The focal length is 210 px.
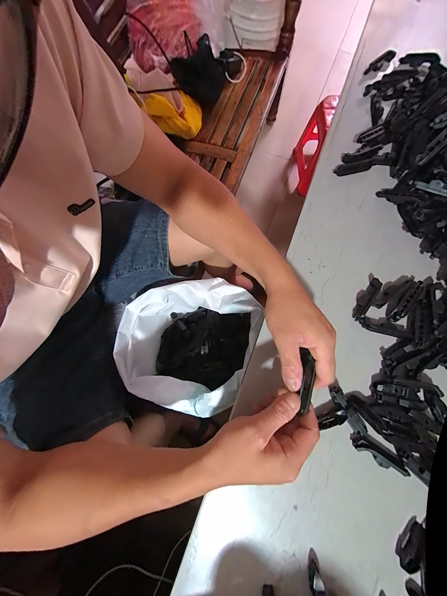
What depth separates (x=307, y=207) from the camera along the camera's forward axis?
1.238ft

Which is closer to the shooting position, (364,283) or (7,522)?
(7,522)

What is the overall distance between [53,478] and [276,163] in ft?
4.302

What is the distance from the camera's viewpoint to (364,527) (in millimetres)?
274

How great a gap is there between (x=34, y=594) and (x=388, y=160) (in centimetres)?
87.2

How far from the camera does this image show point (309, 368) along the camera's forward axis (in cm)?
25.3

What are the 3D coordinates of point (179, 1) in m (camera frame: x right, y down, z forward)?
(-0.135, -0.903, 0.645)

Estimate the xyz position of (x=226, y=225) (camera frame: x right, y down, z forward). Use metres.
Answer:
(0.004, -0.103, 0.300)

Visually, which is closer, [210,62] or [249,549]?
[249,549]

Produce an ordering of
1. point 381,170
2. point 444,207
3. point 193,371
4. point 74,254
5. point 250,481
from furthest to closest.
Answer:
point 193,371
point 381,170
point 444,207
point 74,254
point 250,481

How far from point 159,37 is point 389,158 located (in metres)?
0.810

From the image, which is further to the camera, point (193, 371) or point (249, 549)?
point (193, 371)

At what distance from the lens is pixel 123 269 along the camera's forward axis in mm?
460

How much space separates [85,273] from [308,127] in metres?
1.104

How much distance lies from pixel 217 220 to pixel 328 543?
45.0 cm

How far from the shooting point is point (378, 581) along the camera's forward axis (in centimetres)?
26.1

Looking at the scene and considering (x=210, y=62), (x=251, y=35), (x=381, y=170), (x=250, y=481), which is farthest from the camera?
(x=251, y=35)

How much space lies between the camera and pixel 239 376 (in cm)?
40.8

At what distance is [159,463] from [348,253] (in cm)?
41.6

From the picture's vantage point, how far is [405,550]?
0.264 m

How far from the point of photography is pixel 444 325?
319mm

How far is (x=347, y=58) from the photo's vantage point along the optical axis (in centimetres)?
111.4

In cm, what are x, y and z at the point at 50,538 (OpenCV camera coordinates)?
(-18.8, 26.2, 23.1)
